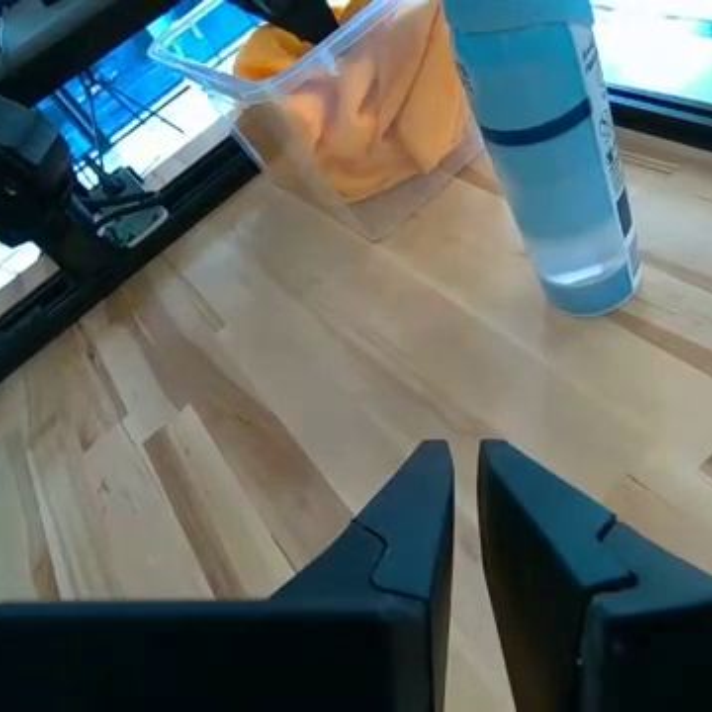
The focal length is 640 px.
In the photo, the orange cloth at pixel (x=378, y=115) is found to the left of the gripper.
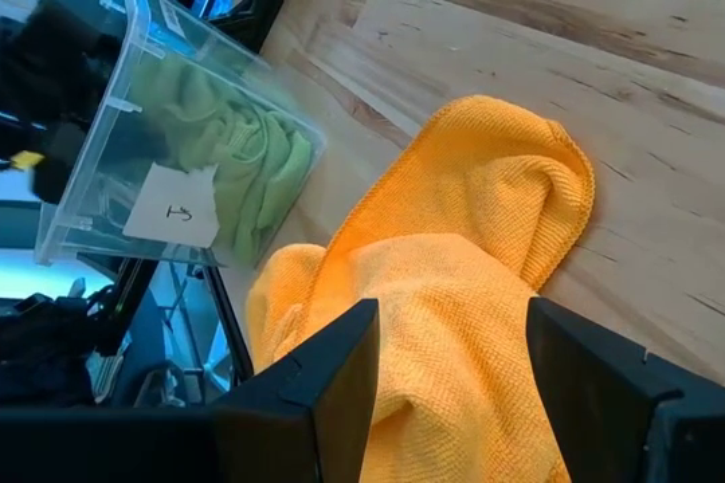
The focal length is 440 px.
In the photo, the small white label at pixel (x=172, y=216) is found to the left of the gripper.
